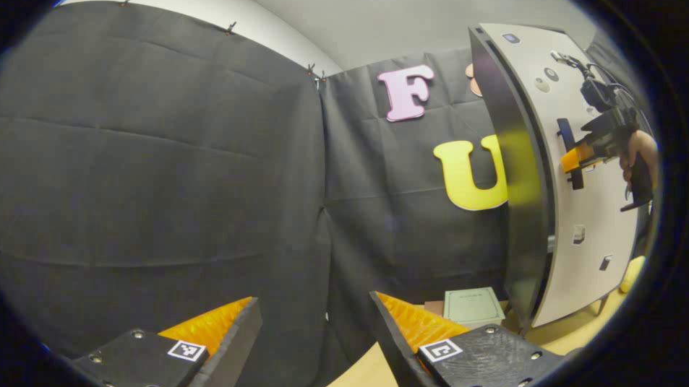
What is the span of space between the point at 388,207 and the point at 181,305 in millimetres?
915

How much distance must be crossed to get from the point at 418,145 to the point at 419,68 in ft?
1.716

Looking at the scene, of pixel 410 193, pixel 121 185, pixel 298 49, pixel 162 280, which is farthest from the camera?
pixel 298 49

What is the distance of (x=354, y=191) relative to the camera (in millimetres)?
1094

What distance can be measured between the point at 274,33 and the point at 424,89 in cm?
147.1

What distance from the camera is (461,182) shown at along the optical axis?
897mm

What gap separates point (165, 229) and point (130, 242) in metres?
0.118

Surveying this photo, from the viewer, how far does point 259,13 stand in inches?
52.36

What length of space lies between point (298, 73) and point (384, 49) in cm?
184.6

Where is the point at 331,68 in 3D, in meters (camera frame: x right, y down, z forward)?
(-0.108, -1.680, 2.379)

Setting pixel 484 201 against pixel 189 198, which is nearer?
pixel 189 198

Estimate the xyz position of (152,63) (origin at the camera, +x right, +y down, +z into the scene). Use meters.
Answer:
(-0.613, -0.487, 0.439)

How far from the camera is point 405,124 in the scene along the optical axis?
3.455ft

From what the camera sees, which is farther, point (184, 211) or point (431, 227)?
point (431, 227)

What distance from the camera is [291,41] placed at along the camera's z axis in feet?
5.594

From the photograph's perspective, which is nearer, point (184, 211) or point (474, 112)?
point (184, 211)

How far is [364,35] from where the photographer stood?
2068 millimetres

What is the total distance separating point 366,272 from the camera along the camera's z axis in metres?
1.043

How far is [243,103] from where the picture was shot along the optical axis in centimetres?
79.2

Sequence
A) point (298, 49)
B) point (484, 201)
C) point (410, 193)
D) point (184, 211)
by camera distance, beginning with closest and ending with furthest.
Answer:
point (184, 211) < point (484, 201) < point (410, 193) < point (298, 49)

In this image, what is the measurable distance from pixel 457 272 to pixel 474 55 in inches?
37.58

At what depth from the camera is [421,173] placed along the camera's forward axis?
992 millimetres

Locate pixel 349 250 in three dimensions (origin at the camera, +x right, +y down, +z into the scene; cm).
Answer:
(2.9, 31.1, 107.2)
